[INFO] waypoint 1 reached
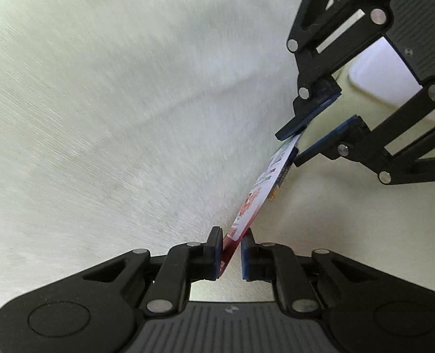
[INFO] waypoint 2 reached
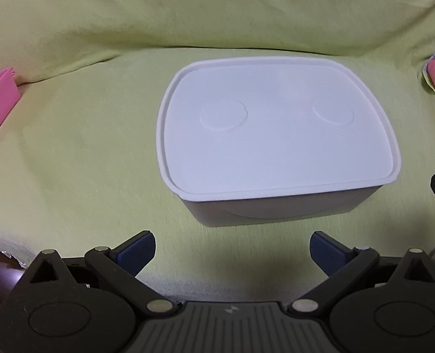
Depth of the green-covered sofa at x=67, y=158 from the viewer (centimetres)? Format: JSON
{"estimate_cm": 44.6}

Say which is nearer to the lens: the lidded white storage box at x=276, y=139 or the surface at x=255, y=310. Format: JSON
{"estimate": "surface at x=255, y=310"}

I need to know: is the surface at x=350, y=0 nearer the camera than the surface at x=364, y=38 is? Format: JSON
{"estimate": true}

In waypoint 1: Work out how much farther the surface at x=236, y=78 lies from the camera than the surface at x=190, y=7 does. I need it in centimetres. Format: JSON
{"estimate_cm": 4.0}

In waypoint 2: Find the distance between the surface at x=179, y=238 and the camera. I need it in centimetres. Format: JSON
{"estimate_cm": 33.9}

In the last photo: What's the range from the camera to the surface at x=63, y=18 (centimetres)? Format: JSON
{"estimate_cm": 53.1}

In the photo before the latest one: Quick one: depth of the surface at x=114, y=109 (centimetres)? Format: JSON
{"estimate_cm": 14.6}

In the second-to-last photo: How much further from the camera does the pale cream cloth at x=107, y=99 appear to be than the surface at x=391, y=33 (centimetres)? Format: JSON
{"estimate_cm": 6.2}

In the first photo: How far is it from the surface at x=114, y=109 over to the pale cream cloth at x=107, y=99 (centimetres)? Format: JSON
{"estimate_cm": 0.8}

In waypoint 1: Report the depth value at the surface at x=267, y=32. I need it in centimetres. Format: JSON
{"estimate_cm": 18.5}

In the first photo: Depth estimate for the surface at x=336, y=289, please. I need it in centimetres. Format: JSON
{"estimate_cm": 6.6}

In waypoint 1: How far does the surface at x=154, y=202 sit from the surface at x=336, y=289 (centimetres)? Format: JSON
{"estimate_cm": 14.8}

